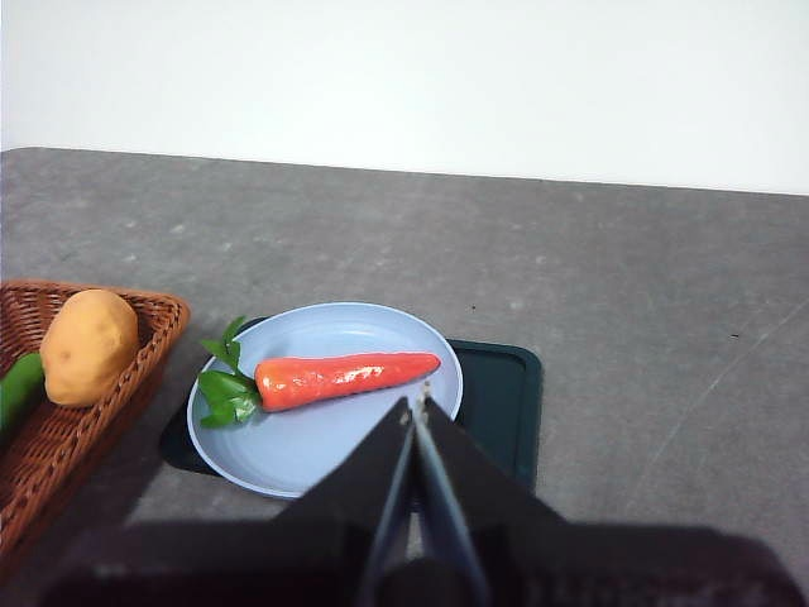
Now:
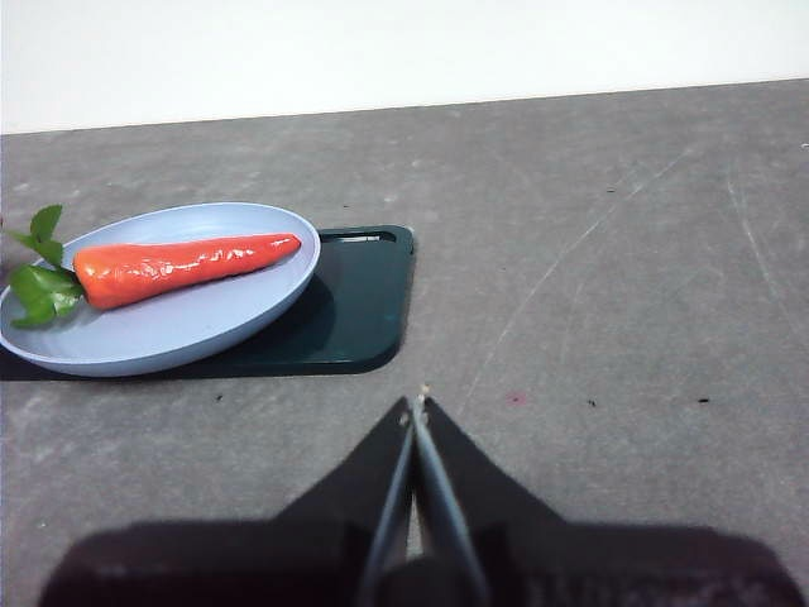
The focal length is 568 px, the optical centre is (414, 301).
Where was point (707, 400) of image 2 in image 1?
out of view
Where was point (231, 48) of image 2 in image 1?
[372, 107]
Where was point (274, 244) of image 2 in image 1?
[418, 363]
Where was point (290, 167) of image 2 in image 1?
[419, 245]
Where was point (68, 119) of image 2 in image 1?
[213, 149]
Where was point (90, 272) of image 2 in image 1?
[268, 384]
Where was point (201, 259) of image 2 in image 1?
[357, 375]
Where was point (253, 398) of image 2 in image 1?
hidden
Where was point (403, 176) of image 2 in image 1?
[528, 276]
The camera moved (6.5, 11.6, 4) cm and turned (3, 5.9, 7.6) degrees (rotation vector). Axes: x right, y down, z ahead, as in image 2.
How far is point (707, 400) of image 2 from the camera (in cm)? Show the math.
Same point in image 1: out of view, so can't triangulate
Depth: about 28.3 cm
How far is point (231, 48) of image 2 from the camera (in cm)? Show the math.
Same point in image 1: (372, 107)
Lens distortion: small
Without the rotation = (372, 107) rotated by (-3, -5.9, -7.6) degrees = (290, 148)
Parallax in y = 148 - 48 = 100 px
Pixels from centre = 148 - 301 = -153 px
Depth = (focal length * move down - pixels from centre * move ahead) / parallax = (568 * 11.6 - (-153) * 4) / 100 = (6588.8 - (-612)) / 100 = 7200.8 / 100 = 72.0 cm
